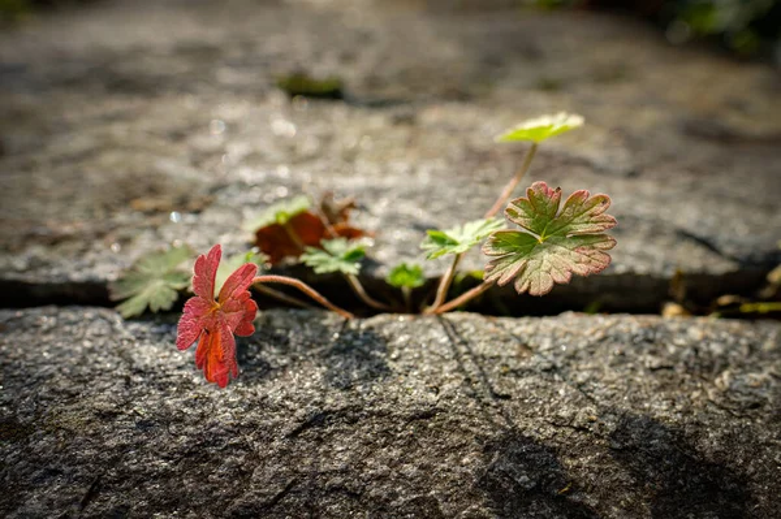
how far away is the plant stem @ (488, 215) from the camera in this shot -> 21.3 cm
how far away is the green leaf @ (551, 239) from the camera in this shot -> 17.6 cm
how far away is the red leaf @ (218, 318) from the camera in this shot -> 17.4 cm
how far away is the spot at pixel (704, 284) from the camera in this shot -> 22.7 cm
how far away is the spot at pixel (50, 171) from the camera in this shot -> 27.2 cm
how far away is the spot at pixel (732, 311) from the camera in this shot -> 21.9 cm
